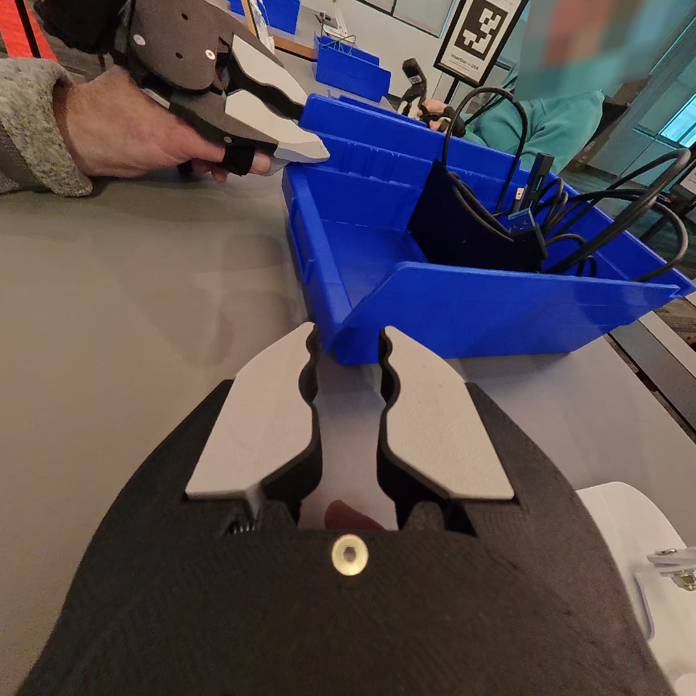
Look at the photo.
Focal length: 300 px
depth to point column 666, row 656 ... 152mm
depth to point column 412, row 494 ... 71mm
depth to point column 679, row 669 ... 149mm
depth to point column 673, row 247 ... 3818mm
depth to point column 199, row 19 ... 202mm
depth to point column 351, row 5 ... 3528mm
